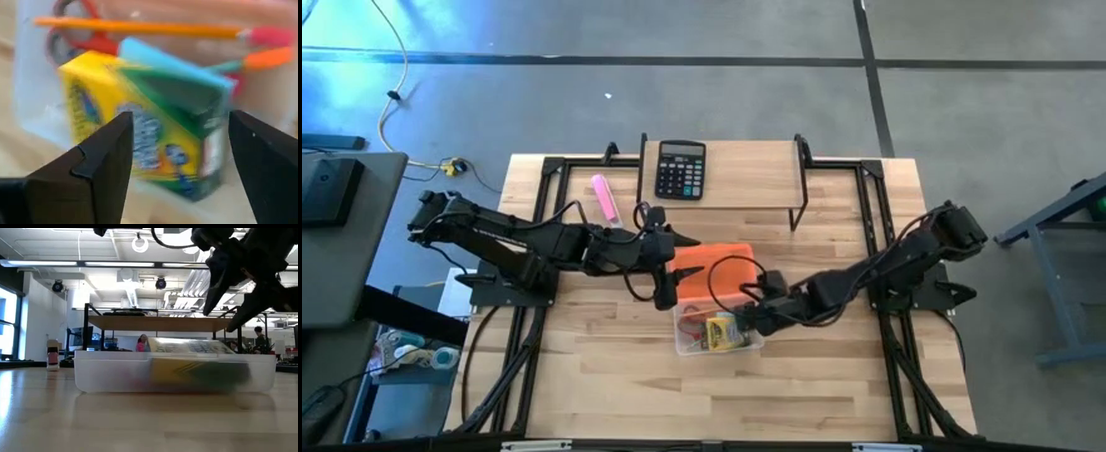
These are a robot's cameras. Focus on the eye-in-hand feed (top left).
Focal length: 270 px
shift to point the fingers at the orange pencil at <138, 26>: Left: 3 cm, up: 2 cm
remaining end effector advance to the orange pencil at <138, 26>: 11 cm
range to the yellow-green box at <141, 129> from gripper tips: 5 cm
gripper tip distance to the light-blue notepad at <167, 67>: 6 cm
